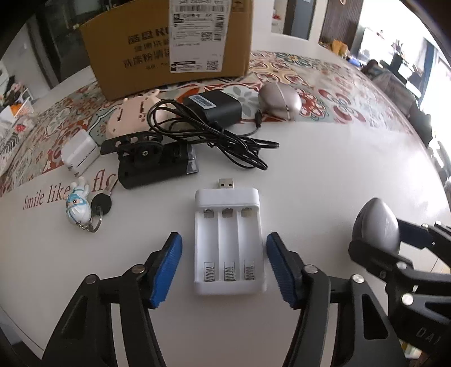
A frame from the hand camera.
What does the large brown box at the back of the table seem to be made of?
Cardboard
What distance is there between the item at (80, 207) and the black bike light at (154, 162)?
About 8.0 cm.
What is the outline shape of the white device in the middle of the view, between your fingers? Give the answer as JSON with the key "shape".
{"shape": "rectangle"}
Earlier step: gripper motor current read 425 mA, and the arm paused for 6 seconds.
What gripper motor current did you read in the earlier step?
The gripper motor current read 425 mA.
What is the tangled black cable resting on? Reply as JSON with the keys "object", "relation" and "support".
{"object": "black cable", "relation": "on", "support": "table"}
